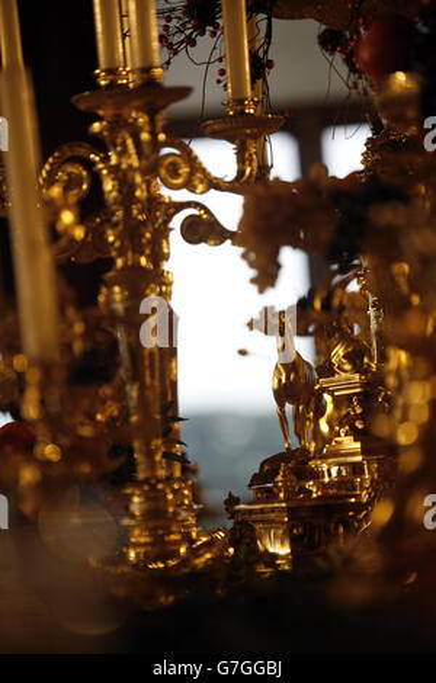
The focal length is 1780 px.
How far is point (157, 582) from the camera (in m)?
1.812
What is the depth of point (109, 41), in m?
1.917
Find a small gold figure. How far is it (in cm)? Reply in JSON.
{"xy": [294, 384], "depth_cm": 216.2}
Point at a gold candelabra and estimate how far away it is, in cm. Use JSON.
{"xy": [124, 295], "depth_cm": 186.6}
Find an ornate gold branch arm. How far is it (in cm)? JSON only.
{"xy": [199, 173], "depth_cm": 191.4}
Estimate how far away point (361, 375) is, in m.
2.191
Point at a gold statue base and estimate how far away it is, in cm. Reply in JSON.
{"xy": [304, 504], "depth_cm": 205.7}
